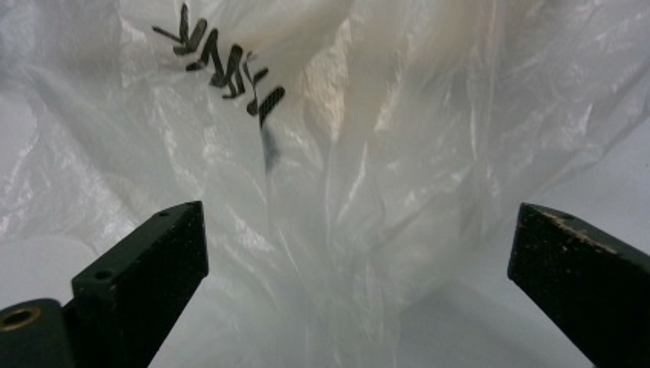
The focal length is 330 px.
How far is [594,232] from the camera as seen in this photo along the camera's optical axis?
72 millimetres

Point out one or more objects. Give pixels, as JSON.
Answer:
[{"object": "bag", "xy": [345, 190]}]

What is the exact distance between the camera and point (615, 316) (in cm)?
6.4

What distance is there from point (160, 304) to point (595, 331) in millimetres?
92

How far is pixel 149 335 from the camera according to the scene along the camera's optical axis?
69 mm

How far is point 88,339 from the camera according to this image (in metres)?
0.059

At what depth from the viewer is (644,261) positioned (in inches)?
2.42

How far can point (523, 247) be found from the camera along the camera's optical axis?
87mm

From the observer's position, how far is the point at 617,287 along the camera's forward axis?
0.063 metres

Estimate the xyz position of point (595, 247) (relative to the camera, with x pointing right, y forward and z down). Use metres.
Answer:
(0.055, 0.067, 0.013)

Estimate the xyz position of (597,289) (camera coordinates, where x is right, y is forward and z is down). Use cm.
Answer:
(5.6, 6.7, 2.1)

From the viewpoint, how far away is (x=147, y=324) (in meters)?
0.069
